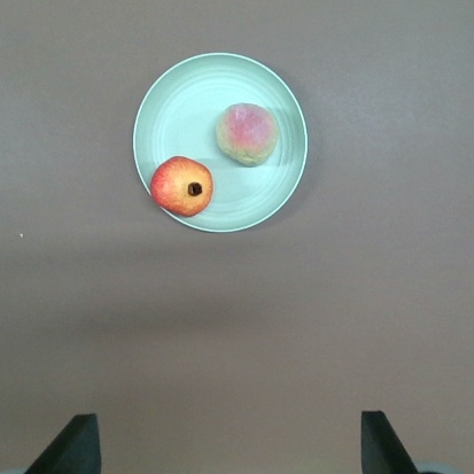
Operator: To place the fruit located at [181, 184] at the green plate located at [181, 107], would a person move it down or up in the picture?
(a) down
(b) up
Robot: (b) up
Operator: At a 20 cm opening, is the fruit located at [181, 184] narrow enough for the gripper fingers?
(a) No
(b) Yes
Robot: (b) Yes
